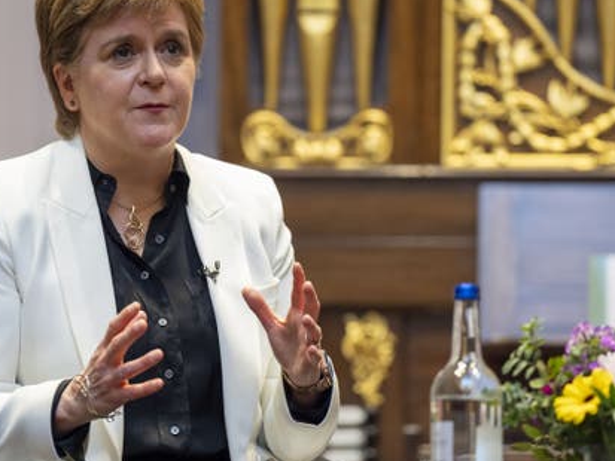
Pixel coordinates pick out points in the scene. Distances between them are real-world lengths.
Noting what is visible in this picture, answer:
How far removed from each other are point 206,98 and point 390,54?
2.51 ft

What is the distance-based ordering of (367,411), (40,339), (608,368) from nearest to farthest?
(608,368), (40,339), (367,411)

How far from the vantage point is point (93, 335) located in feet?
14.9

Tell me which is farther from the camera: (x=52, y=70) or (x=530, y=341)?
(x=52, y=70)

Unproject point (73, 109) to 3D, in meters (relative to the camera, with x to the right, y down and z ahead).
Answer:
(-0.36, -0.19, 4.94)

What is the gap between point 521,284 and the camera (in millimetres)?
9566

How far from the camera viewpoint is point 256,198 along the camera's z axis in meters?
5.08

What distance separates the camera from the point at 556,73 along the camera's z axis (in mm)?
9914

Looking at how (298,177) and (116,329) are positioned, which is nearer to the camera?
(116,329)

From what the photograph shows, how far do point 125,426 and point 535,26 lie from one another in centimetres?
554

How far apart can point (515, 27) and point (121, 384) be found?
6.04 meters

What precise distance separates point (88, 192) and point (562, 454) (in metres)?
1.11

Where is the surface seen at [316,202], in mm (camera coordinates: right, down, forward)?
(27, -84, 9773)

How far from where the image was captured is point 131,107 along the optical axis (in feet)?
15.4

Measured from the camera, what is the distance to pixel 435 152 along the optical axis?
32.1 ft

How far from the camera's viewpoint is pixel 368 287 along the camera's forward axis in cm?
972

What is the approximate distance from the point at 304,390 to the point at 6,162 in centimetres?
62

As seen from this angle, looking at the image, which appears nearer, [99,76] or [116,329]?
[116,329]

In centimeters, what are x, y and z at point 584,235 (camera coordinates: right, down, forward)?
(83, 2, 956)

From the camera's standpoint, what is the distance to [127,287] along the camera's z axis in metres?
4.69

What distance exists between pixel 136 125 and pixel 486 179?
5.04m

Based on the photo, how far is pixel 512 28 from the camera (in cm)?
992

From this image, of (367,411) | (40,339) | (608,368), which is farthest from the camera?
(367,411)
